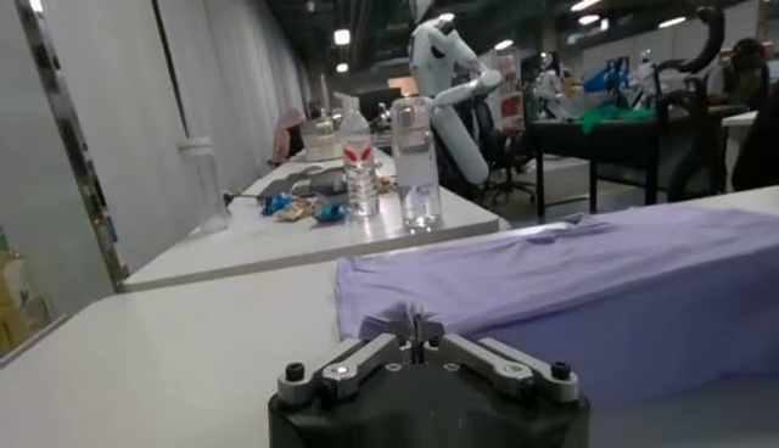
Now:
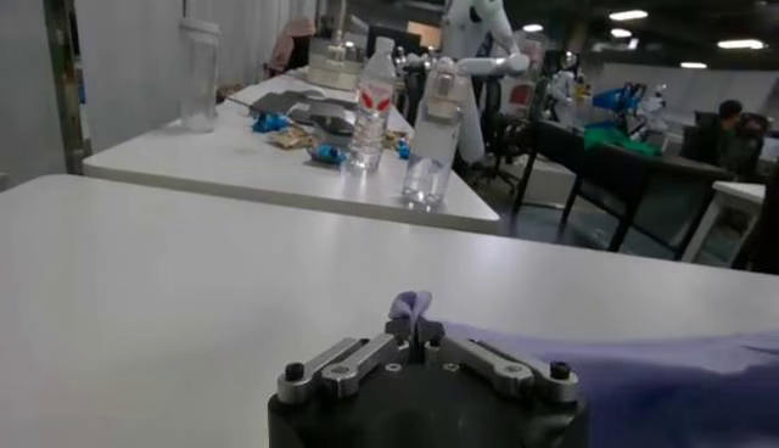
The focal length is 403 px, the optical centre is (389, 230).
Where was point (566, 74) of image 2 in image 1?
[548, 74]
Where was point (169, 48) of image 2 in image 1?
[183, 173]
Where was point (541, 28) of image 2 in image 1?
[511, 42]
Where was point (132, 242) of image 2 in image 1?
[172, 331]
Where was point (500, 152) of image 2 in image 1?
[509, 165]
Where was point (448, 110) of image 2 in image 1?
[418, 137]
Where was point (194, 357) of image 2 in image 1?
[235, 401]
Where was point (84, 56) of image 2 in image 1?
[114, 204]
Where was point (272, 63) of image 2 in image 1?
[275, 158]
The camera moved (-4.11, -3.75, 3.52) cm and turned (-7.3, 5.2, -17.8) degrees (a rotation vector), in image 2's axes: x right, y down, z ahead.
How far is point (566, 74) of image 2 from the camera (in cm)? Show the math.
Match in image 1: (548, 74)
Lens distortion: small
With the camera's turn undone = (548, 74) rotated by (7.3, -5.2, 17.8) degrees = (562, 72)
Parallax in x = 562 - 566 = -4 px, too small to triangulate
Depth by eye: about 563.0 cm
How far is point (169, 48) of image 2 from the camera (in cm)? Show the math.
Match in image 1: (183, 173)
Lens distortion: small
With the camera's turn undone = (183, 173) rotated by (7.3, -5.2, 17.8) degrees = (165, 43)
Parallax in y = 43 - 48 = -5 px, too small to triangulate
Depth by eye: about 240.4 cm
